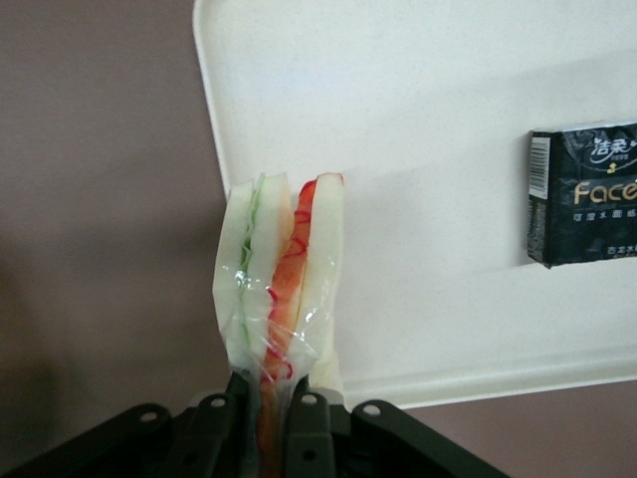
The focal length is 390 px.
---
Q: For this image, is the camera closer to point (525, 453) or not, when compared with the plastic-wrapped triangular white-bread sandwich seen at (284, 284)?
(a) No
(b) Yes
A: (a) No
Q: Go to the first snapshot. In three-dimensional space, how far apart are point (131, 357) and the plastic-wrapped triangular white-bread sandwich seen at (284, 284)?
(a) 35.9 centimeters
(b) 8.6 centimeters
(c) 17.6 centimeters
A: (c) 17.6 centimeters
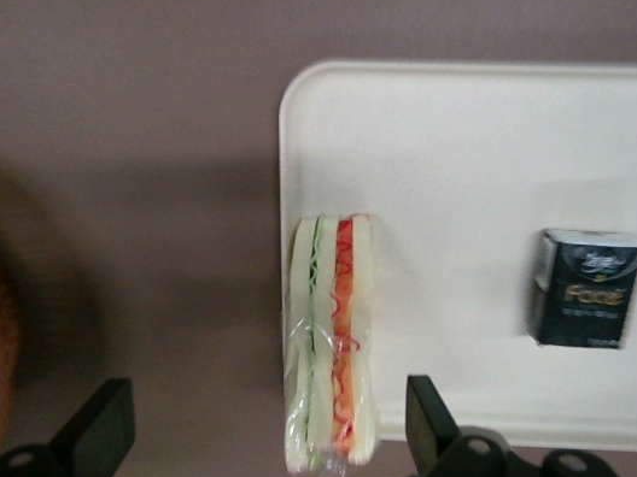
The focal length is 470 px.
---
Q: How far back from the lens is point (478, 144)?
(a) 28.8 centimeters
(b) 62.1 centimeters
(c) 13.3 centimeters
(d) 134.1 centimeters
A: (a) 28.8 centimeters
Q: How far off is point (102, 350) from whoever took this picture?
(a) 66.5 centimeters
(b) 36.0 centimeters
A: (b) 36.0 centimeters
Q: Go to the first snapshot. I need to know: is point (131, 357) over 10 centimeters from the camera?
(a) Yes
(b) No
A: (a) Yes
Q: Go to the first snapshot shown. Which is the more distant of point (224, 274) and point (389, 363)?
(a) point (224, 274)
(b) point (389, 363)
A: (b) point (389, 363)
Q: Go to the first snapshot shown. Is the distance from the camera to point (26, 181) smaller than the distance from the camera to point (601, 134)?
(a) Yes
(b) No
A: (b) No
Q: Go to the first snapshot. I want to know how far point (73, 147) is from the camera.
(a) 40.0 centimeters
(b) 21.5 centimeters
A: (b) 21.5 centimeters
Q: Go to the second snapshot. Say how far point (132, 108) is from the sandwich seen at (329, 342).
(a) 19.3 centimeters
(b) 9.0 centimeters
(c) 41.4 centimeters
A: (a) 19.3 centimeters
